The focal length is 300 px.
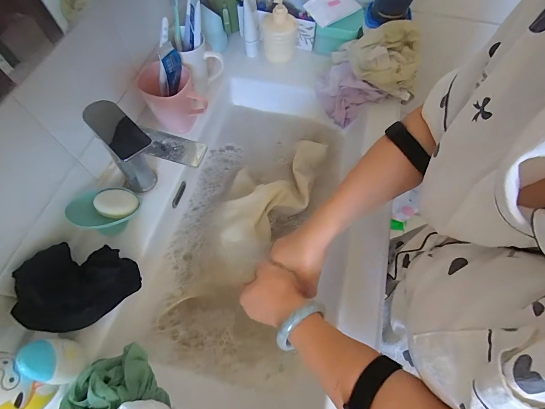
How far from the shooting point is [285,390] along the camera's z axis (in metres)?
0.45

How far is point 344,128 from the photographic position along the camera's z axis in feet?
2.20

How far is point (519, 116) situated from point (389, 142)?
0.16m

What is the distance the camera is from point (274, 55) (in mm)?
662

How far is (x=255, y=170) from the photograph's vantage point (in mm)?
646

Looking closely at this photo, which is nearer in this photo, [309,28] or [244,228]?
[244,228]

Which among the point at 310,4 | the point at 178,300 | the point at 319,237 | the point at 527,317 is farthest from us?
the point at 310,4

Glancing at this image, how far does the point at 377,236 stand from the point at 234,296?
0.26 metres

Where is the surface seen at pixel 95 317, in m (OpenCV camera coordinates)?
(-0.237, 0.151, 0.415)

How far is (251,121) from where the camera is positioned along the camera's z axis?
26.69 inches

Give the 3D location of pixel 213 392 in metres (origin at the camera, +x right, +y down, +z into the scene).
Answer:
(-0.086, 0.276, 0.455)

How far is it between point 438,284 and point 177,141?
362 millimetres

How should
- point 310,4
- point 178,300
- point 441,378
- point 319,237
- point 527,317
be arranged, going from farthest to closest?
1. point 310,4
2. point 178,300
3. point 319,237
4. point 441,378
5. point 527,317

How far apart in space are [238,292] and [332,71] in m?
0.49

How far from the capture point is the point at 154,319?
1.667 ft

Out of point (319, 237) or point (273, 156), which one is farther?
point (273, 156)

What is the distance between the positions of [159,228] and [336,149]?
406mm

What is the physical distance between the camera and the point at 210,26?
651mm

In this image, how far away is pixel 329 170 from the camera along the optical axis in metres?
0.65

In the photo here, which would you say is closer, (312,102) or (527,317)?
(527,317)

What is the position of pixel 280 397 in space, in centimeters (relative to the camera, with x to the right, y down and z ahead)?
(1.2, 27.6, 44.1)

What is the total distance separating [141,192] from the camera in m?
0.54

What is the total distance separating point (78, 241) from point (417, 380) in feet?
1.60
